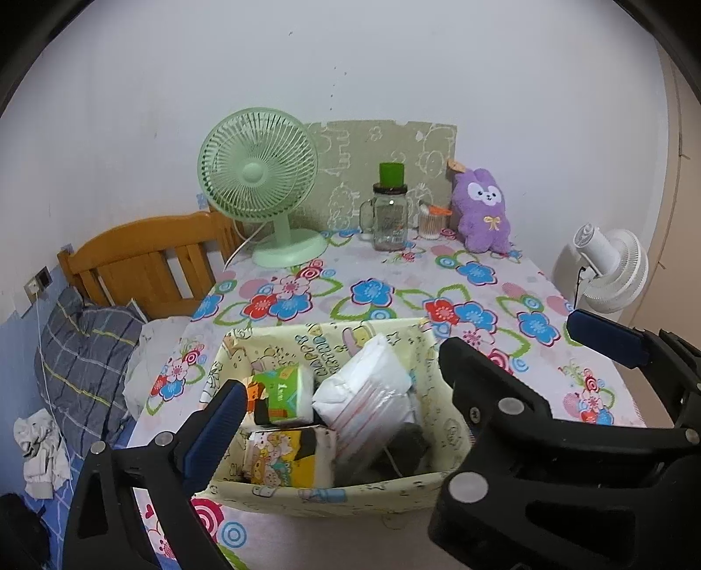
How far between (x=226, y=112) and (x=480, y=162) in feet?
2.166

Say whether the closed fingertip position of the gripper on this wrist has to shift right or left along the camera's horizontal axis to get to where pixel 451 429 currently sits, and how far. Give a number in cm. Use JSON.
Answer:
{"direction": "right", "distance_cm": 6.9}

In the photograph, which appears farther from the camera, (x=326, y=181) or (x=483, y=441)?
(x=326, y=181)

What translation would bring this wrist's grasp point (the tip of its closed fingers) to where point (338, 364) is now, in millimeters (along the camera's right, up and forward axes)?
(-14, -23, 138)

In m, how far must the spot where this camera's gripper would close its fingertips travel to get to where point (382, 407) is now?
0.088

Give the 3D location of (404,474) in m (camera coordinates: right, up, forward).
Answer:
(0.042, -0.138, 0.188)

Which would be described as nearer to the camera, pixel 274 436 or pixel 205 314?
pixel 274 436

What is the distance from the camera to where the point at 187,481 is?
5.9 centimetres

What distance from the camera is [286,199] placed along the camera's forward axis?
1.469 feet

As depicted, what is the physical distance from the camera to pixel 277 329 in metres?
0.246

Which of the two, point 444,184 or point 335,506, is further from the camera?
point 444,184

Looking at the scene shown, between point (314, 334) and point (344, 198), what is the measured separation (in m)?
0.499

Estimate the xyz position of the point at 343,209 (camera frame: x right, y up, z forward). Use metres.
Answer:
(-0.025, 0.251, 0.665)

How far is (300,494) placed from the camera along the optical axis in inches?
5.03

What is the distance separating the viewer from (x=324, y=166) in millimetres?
595

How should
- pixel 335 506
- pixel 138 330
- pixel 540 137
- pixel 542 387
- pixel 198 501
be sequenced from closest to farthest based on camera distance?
1. pixel 335 506
2. pixel 198 501
3. pixel 542 387
4. pixel 540 137
5. pixel 138 330

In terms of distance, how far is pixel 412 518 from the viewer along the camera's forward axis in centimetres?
18.3

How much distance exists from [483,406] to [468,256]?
0.551m

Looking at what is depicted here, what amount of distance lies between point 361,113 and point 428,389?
1.981ft

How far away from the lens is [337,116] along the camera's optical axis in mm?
519

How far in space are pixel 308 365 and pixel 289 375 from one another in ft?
0.143

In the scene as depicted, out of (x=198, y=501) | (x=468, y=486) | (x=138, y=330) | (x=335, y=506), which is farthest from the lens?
(x=138, y=330)

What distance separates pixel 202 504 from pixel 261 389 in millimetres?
148

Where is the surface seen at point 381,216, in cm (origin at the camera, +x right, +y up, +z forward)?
(5.8, 18.5, 53.5)

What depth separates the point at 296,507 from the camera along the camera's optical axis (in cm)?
14.3

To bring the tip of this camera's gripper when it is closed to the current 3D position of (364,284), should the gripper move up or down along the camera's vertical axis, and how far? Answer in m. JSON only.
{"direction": "up", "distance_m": 0.074}

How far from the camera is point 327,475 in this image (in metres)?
0.161
